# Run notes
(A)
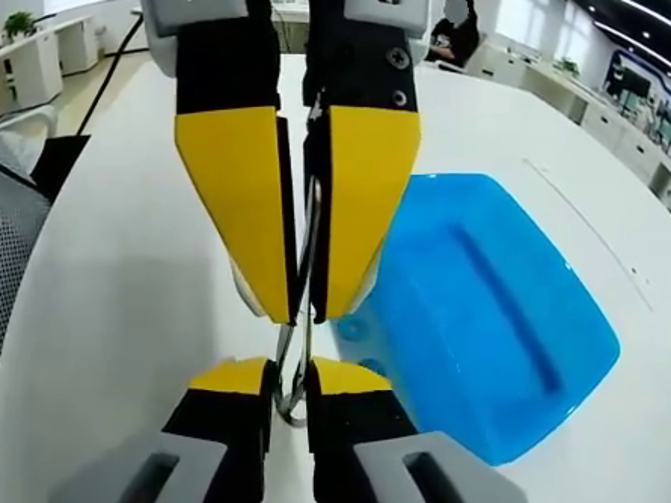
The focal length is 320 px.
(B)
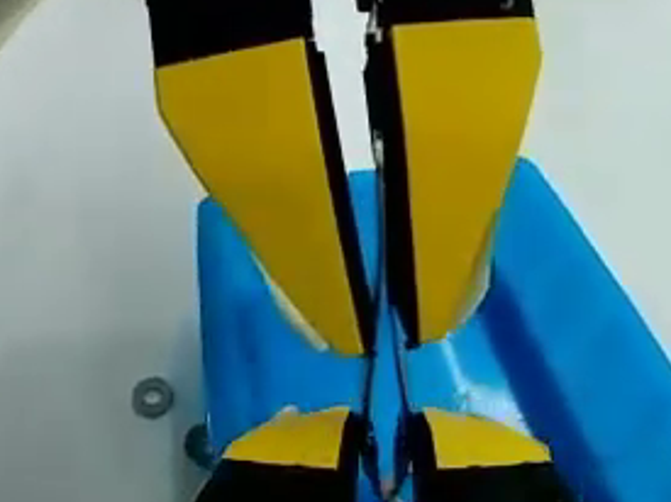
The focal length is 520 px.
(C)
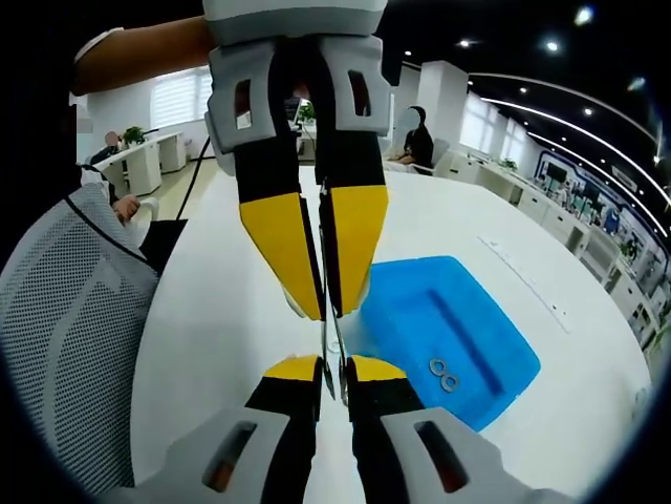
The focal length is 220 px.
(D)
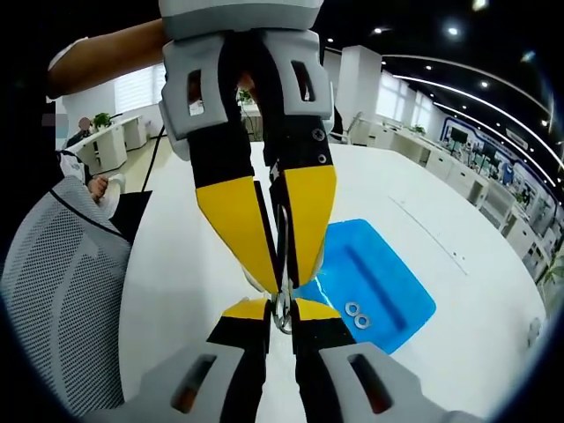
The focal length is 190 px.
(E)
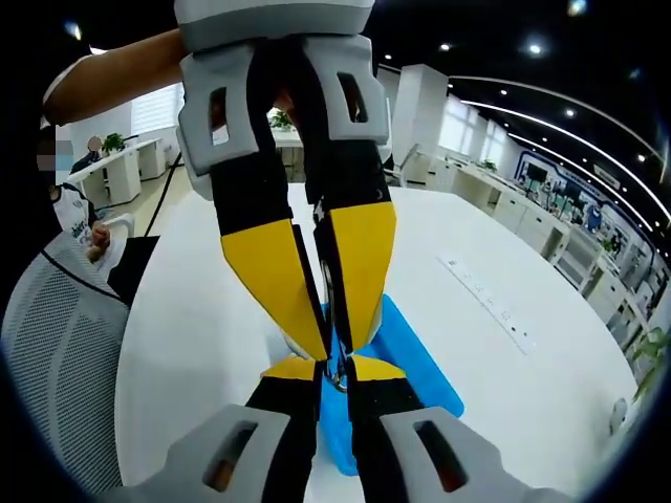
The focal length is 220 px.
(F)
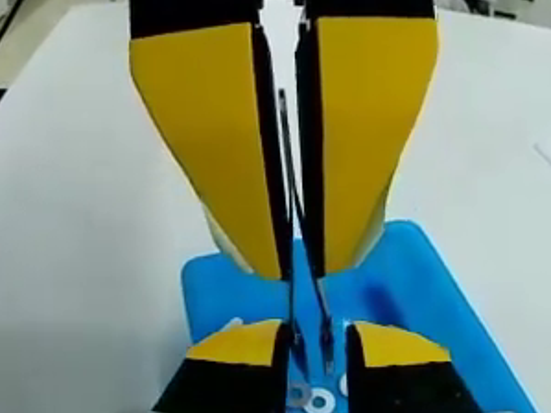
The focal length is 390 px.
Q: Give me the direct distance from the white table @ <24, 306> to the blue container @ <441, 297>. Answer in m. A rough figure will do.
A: My estimate is 0.24 meters.
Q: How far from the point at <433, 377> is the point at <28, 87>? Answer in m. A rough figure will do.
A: That's roughly 0.45 meters.
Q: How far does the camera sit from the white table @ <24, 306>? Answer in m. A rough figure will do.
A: That's 0.20 meters.
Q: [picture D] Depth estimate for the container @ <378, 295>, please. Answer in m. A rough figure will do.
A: Approximately 0.21 meters.
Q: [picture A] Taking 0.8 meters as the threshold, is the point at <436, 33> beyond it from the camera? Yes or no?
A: yes
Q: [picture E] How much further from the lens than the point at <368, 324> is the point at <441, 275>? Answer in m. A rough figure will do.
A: It's 0.33 meters farther away.
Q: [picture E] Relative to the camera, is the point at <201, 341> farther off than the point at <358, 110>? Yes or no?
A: yes
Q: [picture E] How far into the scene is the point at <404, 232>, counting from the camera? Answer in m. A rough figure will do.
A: Depth: 0.52 meters.
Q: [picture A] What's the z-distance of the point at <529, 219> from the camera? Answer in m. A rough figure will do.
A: Maybe 0.19 meters.
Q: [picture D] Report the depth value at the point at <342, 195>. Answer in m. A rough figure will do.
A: Depth: 0.41 meters.
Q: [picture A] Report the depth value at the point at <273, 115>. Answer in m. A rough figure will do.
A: The camera is 0.06 meters from the point at <273, 115>.
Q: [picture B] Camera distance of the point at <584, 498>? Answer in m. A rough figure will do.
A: It's about 0.14 meters away.
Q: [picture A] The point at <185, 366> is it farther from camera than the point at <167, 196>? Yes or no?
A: no
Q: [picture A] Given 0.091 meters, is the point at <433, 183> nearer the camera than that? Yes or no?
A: no
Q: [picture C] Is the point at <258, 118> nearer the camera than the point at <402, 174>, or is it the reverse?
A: The point at <258, 118>.
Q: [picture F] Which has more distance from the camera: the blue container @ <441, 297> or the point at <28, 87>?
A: That's the point at <28, 87>.
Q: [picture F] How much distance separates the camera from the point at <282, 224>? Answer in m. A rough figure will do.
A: It's about 0.07 meters away.
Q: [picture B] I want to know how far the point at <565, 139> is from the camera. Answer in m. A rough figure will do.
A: Its depth is about 0.28 meters.
